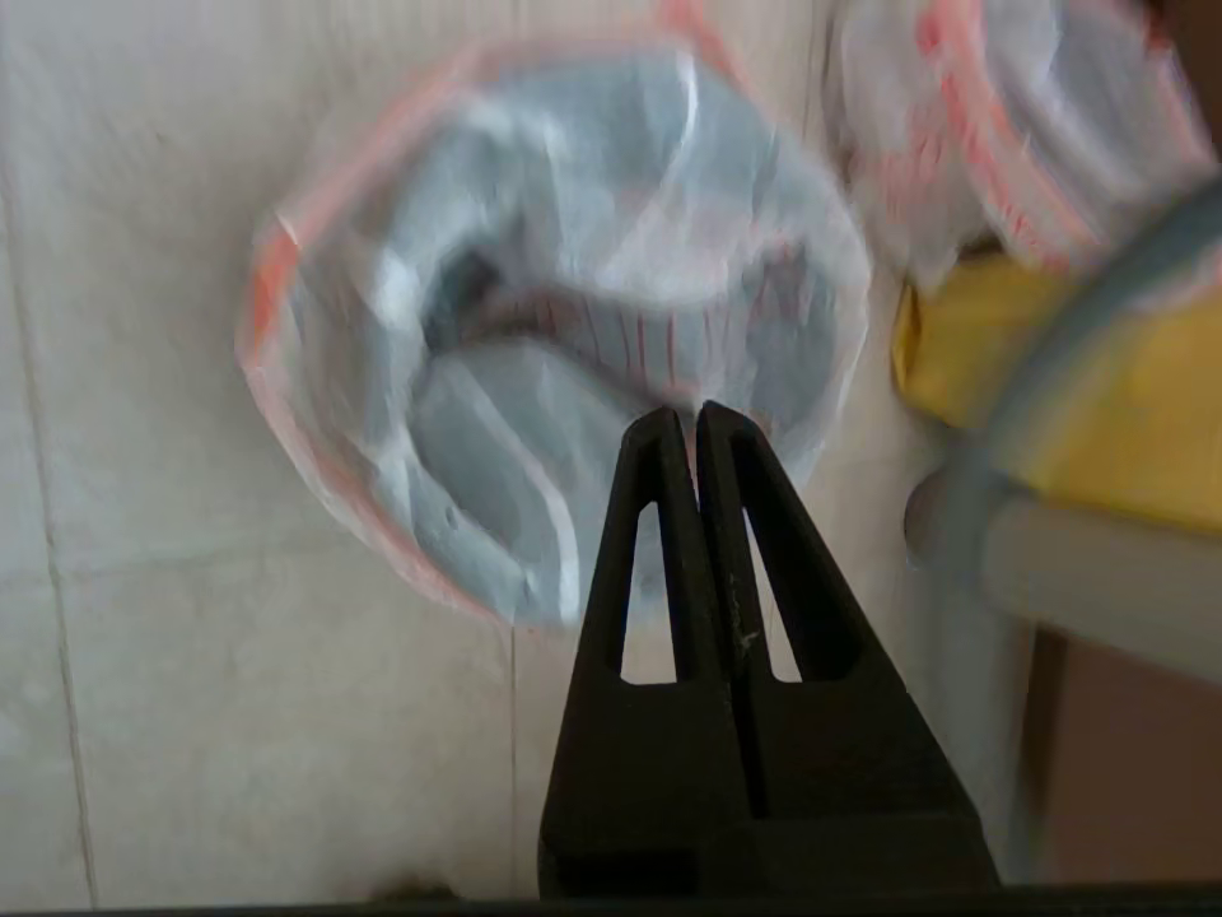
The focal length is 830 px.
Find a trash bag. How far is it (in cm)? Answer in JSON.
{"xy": [555, 263], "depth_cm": 36.3}
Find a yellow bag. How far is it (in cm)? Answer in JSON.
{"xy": [1184, 437], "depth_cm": 69.8}
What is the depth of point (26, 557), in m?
0.479
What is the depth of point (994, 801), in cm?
121.2
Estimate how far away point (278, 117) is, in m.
0.513
